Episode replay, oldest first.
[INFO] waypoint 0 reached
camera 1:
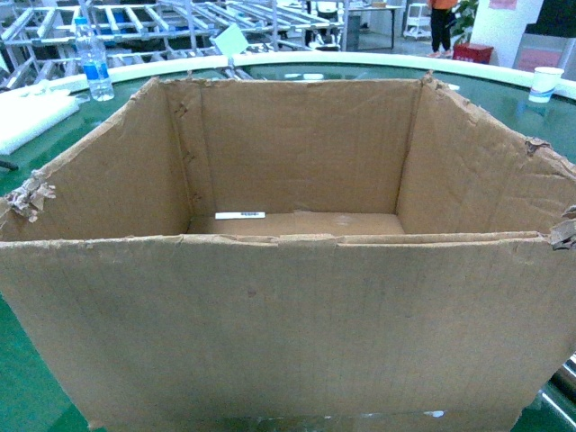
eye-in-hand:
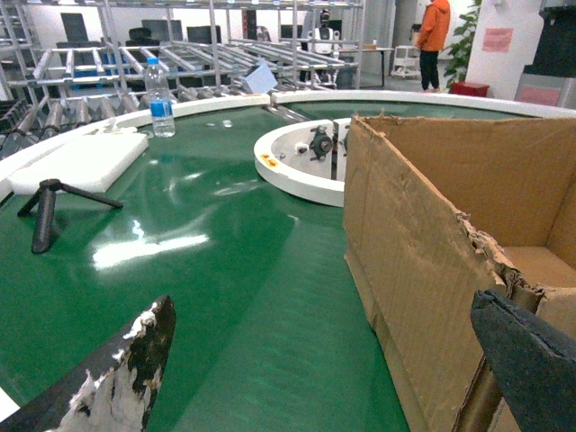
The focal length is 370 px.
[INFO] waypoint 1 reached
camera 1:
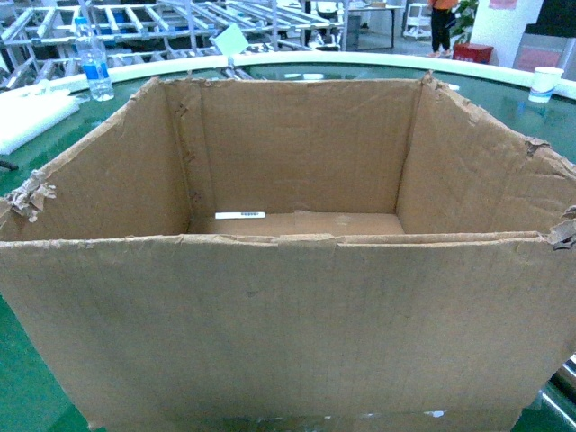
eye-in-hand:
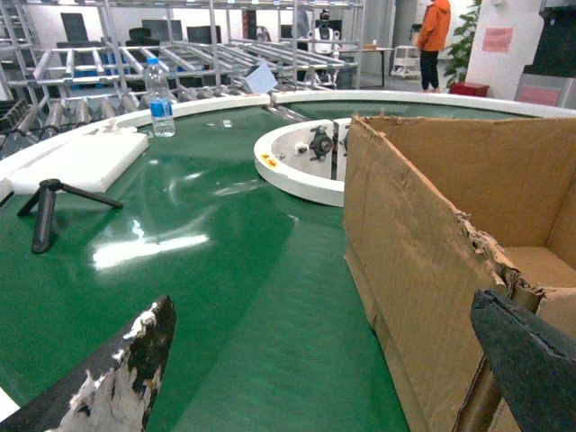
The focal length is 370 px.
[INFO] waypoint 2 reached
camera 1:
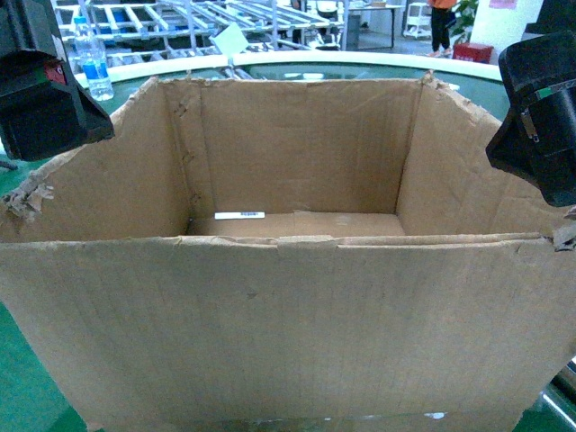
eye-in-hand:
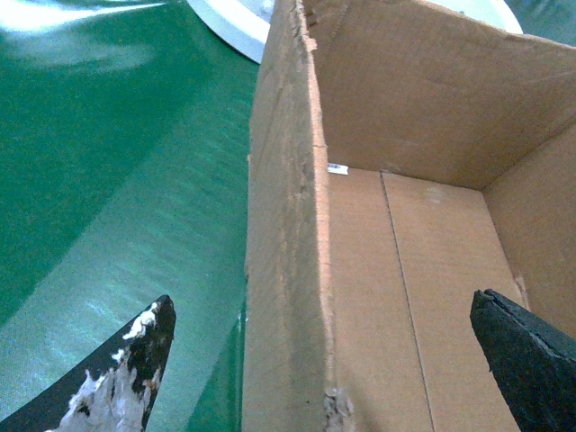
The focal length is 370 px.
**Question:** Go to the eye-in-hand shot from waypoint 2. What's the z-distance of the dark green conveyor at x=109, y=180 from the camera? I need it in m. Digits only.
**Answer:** 0.344

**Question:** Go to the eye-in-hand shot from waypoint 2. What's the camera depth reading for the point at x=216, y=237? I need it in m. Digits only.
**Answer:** 0.343

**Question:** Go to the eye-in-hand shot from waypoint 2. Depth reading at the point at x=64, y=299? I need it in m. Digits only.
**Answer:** 0.282

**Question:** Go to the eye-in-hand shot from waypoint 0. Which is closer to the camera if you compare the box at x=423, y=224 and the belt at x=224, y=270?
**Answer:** box

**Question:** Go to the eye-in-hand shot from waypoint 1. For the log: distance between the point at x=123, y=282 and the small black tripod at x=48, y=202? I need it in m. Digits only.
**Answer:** 0.240

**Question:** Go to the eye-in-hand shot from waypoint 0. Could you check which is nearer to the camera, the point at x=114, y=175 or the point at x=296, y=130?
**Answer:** point at x=114, y=175

